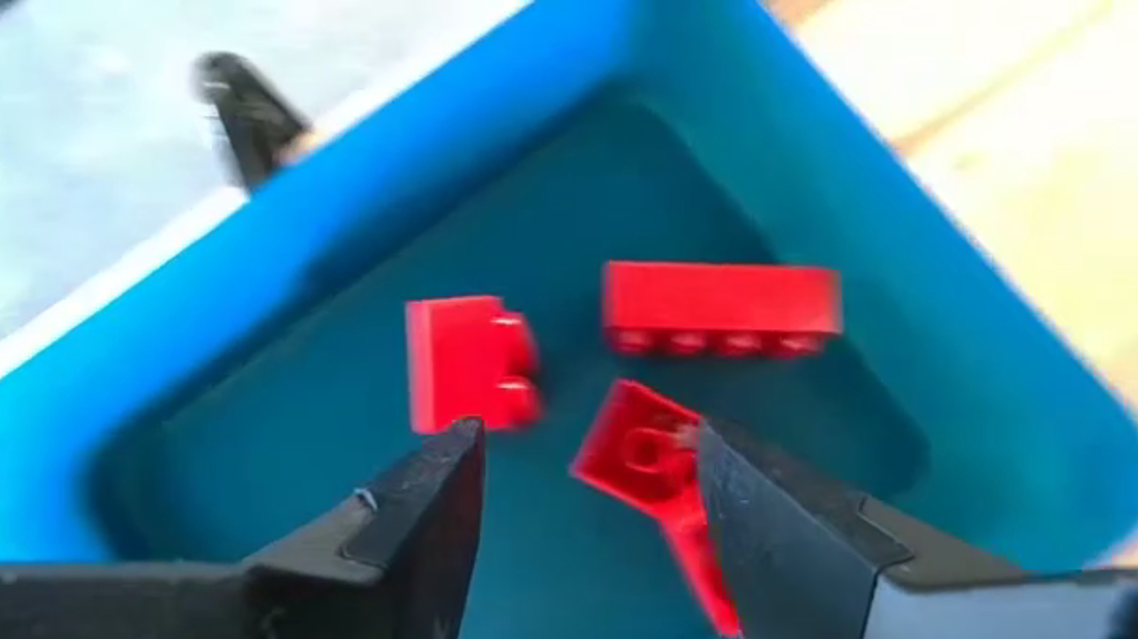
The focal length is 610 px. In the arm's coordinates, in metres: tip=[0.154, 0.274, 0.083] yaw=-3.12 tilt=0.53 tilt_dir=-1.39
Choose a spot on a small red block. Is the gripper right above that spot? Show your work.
Small red block: at (640, 460)
Spot straight below the gripper: (604, 450)
Error right in the picture ≈ 0.011 m
Error up in the picture ≈ -0.003 m
Picture right, in the arm's axes = (cos(yaw), sin(yaw)) = (cos(-3.12), sin(-3.12)) = (-1.000, -0.022)
Picture up, in the arm's axes = (-sin(yaw), cos(yaw)) = (0.022, -1.000)
Move = error right · picture right + error up · picture up = 0.011 · (-1.000, -0.022) + (-0.003) · (0.022, -1.000) = (-0.011, 0.003) m
Target = tip + move = (0.154, 0.274) + (-0.011, 0.003) = (0.143, 0.277) m
Distance to move = √((-0.011)² + 0.003²) = 0.011 m
Lined up (within 0.02 m)? 0.011 < 0.02, so yes
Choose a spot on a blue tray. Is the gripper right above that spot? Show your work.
Blue tray: at (992, 377)
Spot straight below the gripper: (604, 450)
Error right in the picture ≈ 0.103 m
Error up in the picture ≈ 0.018 m
Picture right, in the arm's axes = (cos(yaw), sin(yaw)) = (cos(-3.12), sin(-3.12)) = (-1.000, -0.022)
Picture up, in the arm's axes = (-sin(yaw), cos(yaw)) = (0.022, -1.000)
Move = error right · picture right + error up · picture up = 0.103 · (-1.000, -0.022) + 0.018 · (0.022, -1.000) = (-0.103, -0.020) m
Target = tip + move = (0.154, 0.274) + (-0.103, -0.020) = (0.051, 0.254) m
Distance to move = √((-0.103)² + (-0.020)²) = 0.105 m
Lined up (within 0.02 m)? 0.105 ≥ 0.02, so no
